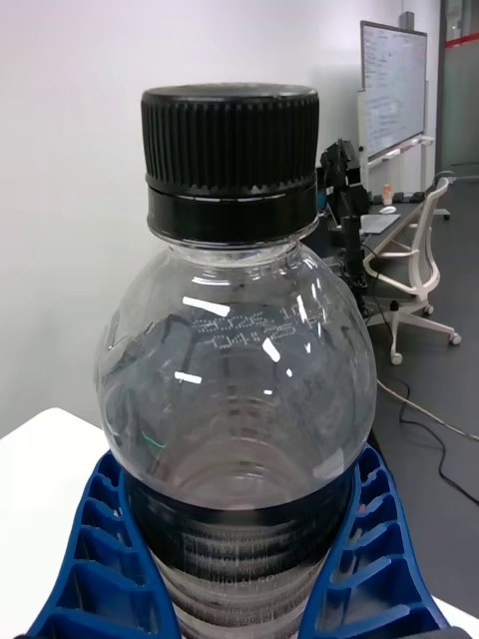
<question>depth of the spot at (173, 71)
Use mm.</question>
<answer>1782 millimetres, roughly.</answer>
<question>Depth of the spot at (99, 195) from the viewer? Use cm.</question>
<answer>Maybe 158 centimetres.</answer>
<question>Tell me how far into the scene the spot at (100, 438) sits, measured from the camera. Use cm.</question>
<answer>I'd say 84 centimetres.</answer>
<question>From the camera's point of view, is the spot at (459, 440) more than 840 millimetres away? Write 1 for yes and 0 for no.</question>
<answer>1</answer>
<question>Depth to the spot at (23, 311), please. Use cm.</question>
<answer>141 centimetres from the camera.</answer>
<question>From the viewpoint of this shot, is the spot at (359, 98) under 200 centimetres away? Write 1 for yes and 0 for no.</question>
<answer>0</answer>
